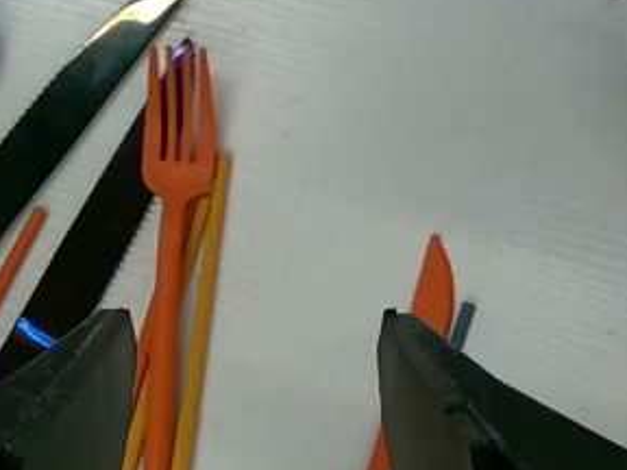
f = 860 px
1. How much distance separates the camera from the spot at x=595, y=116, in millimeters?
275mm
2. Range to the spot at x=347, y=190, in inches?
10.8in
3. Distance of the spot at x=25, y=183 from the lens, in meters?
0.268m
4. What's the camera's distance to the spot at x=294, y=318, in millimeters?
276mm
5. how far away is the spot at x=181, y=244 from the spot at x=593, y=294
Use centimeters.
13.1cm
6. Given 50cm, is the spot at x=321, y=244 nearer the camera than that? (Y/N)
Y
